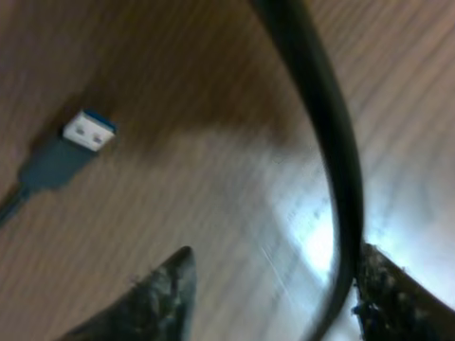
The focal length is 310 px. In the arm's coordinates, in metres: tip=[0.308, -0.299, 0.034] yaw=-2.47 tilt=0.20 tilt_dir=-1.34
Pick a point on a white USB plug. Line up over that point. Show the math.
White USB plug: at (89, 131)
Spot straight below the gripper: (261, 223)
Error right in the picture ≈ -0.065 m
Error up in the picture ≈ 0.043 m
Picture right, in the arm's axes = (cos(yaw), sin(yaw)) = (cos(-2.47), sin(-2.47)) = (-0.783, -0.622)
Picture up, in the arm's axes = (-sin(yaw), cos(yaw)) = (0.622, -0.783)
Move = error right × picture right + error up × picture up = -0.065 × (-0.783, -0.622) + 0.043 × (0.622, -0.783) = (0.078, 0.007) m
Goal = tip + move = (0.308, -0.299) + (0.078, 0.007) = (0.386, -0.292) m
Distance to move = √(0.078² + 0.007²) = 0.078 m
Already lined up (within 0.02 m)? 0.078 ≥ 0.02, so no
